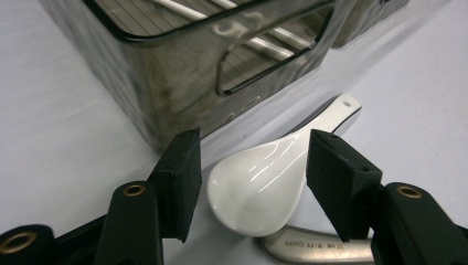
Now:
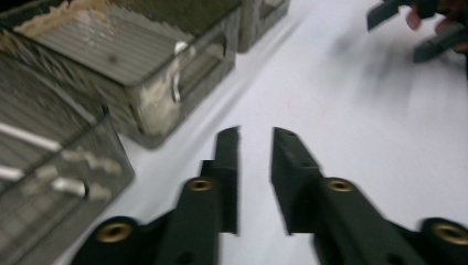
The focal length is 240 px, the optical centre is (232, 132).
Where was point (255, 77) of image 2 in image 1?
[430, 18]
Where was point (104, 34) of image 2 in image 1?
out of view
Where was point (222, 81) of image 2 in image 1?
[394, 12]
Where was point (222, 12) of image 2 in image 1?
out of view
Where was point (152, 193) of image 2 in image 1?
[337, 81]
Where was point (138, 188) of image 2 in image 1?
[323, 73]
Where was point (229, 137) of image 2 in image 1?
on the gripper
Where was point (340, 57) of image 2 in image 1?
out of view
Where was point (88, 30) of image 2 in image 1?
out of view
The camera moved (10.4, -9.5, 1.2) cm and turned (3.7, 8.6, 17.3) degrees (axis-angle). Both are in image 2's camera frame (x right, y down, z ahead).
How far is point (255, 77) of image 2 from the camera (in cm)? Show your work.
Match in image 1: (430, 18)
Lens distortion: small
Without the rotation = (430, 18) rotated by (-3.7, -8.6, -17.3) degrees = (337, 4)
Shift in x = 337 - 255 = 82 px
Pixels from centre = 337 - 232 = 105 px
Depth = (focal length · move right - pixels from centre · move ahead) / shift = (240 · 10.4 - 105 · 1.2) / 82 = (2496 - 126) / 82 = 2370 / 82 = 28.9 cm
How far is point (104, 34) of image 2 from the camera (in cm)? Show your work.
Match in image 1: out of view, so can't triangulate
Depth by eye ≈ 31.9 cm
